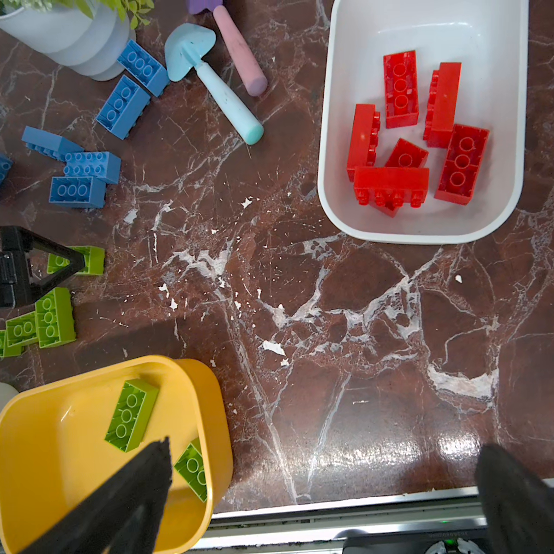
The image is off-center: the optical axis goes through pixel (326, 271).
1. The camera defines the axes x forward, y left, z up. What's the position of the blue shovel relative to it in centimetres?
[36.6, 15.0, 25.9]
2. If the gripper's fingertips are the origin and the axes are the camera's (x forward, y left, z up), what are the pink handle's coordinates in centimetres?
[25.8, 8.4, 28.5]
